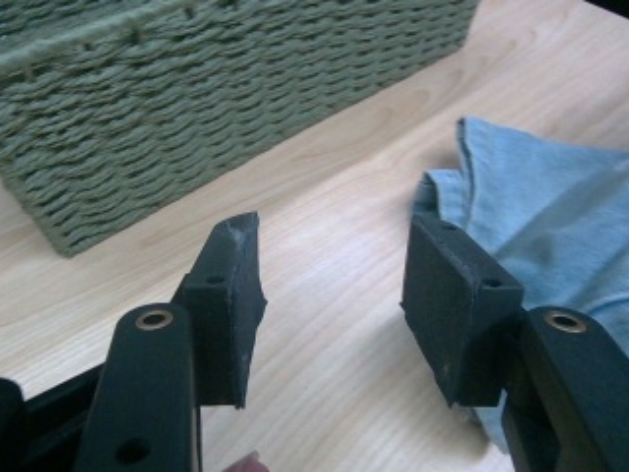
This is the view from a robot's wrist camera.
<question>what is distance of the spot at [221, 384] to the camera</question>
<answer>8.2 cm</answer>
<question>what is distance of the spot at [356, 339] to the camera</question>
<answer>22.6 cm</answer>
<question>what is distance of the basket at pixel [173, 117] to the camera</question>
<answer>22.9 cm</answer>
<question>what is distance of the denim at pixel [586, 217] to the camera</question>
<answer>19.0 cm</answer>
<question>what is distance of the spot at [578, 54] to the camera</question>
<answer>41.3 cm</answer>
<question>what is distance of the spot at [462, 278] to the camera</question>
<answer>8.1 cm</answer>
<question>Can you tell how far the spot at [207, 24] is from the camera?</question>
<answer>20.8 cm</answer>
